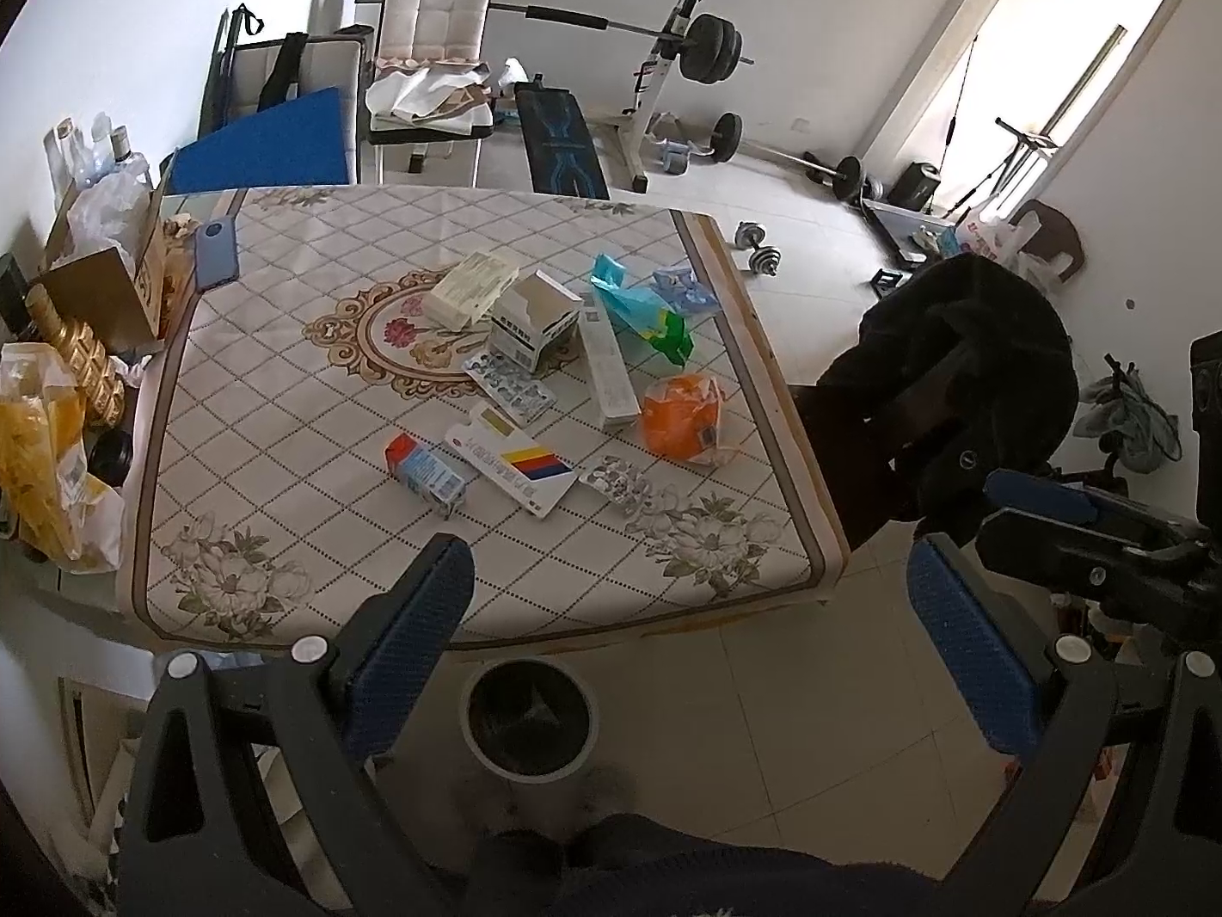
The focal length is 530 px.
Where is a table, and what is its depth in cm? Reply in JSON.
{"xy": [254, 486], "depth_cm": 41.7}
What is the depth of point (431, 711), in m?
0.88
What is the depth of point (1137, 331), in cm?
164.5
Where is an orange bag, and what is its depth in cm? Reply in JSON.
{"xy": [684, 409], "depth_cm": 64.8}
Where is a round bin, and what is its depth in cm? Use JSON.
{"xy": [529, 715], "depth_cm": 88.0}
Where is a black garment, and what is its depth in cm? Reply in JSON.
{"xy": [951, 383], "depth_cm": 109.0}
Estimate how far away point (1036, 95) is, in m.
2.87
